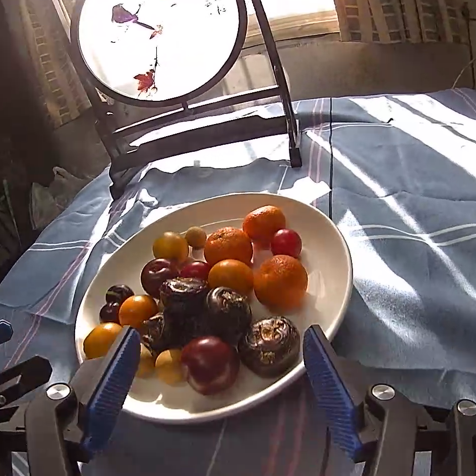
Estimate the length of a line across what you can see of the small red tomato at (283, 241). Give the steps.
Actual span ≈ 2.9 cm
Edges: (271, 240), (302, 244)
Span in the image = √((302 - 271)² + (244 - 240)²) = 31 px
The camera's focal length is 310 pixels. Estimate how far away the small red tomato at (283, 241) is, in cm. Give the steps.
Distance = focal length · actual span / span in the image = 310 · 2.9 / 31 = 29.0 cm
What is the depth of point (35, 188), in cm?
116.7
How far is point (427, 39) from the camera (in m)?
0.624
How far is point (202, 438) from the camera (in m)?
0.190
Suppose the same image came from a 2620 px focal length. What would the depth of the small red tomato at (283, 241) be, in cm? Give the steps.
Distance = focal length · actual span / span in the image = 2620 · 2.9 / 31 = 245.1 cm
